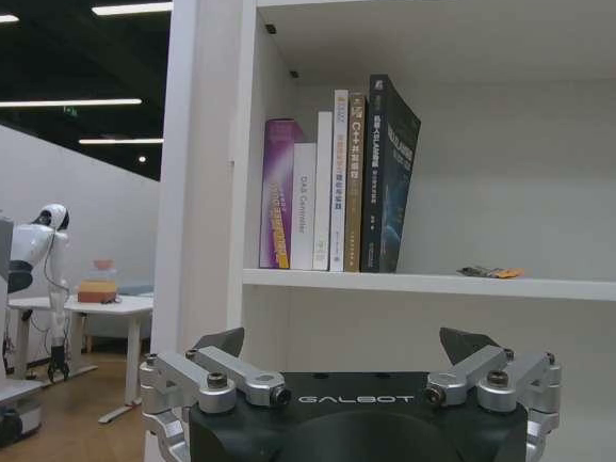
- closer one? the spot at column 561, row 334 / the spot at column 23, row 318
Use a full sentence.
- Between the spot at column 23, row 318 and the spot at column 561, row 334, the nearer to the camera turns out to be the spot at column 561, row 334.
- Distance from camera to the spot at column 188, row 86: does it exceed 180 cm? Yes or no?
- no
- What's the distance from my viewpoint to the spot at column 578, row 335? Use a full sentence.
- The depth of the spot at column 578, row 335 is 64.3 cm.
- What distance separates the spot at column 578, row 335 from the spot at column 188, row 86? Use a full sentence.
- The vector from the spot at column 578, row 335 to the spot at column 188, row 86 has a length of 80.6 cm.
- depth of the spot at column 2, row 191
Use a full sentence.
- In this image, the depth of the spot at column 2, row 191 is roughly 370.6 cm.
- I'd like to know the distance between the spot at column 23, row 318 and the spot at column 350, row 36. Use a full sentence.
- The actual distance between the spot at column 23, row 318 and the spot at column 350, row 36 is close to 331.9 cm.
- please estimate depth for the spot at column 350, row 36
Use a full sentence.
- The depth of the spot at column 350, row 36 is 58.4 cm.
